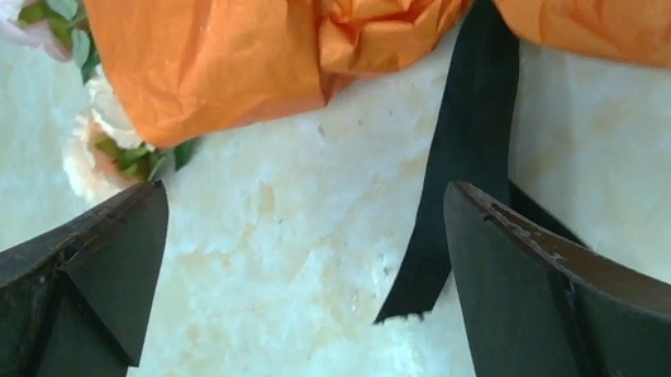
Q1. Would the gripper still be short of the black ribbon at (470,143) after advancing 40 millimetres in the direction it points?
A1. Yes

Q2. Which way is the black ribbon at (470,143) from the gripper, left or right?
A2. right

